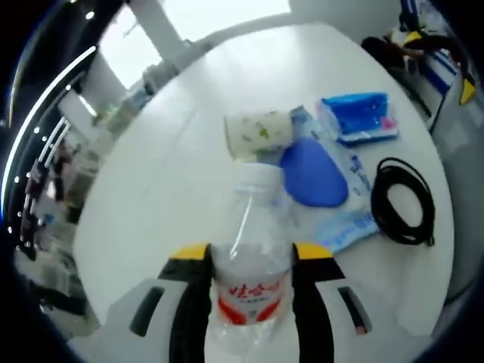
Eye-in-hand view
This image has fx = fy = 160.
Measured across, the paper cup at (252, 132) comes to five centimetres.
